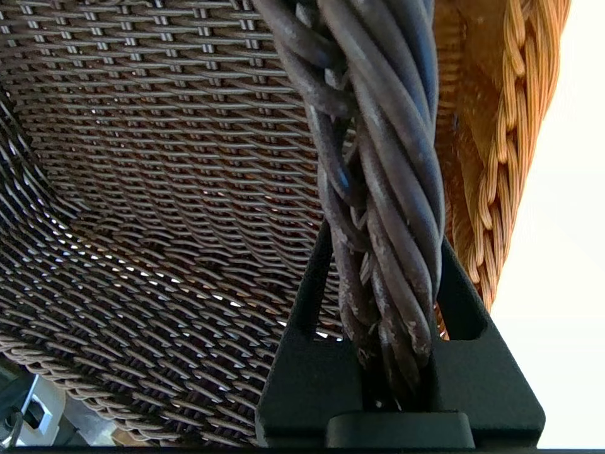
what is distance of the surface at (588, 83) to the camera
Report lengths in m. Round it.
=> 0.21 m
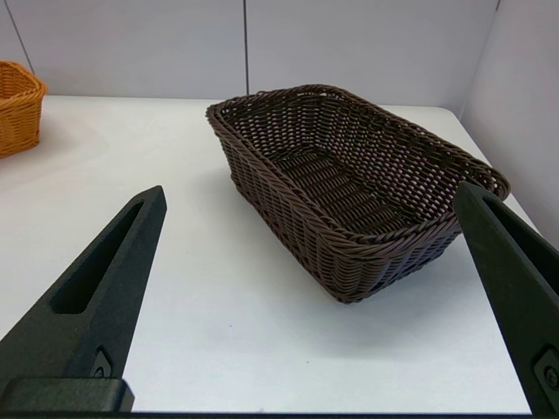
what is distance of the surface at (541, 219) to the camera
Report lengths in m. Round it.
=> 0.45 m
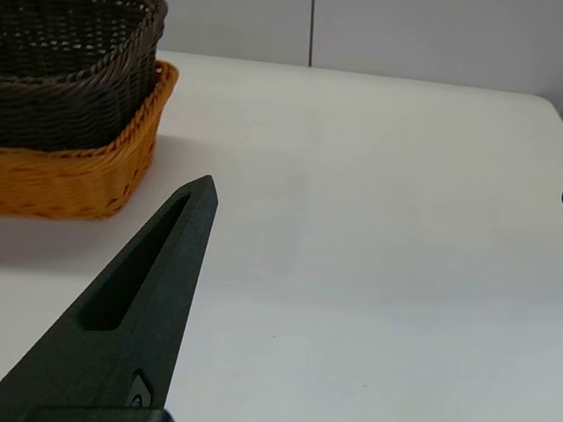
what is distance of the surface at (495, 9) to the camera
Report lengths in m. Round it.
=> 0.55 m
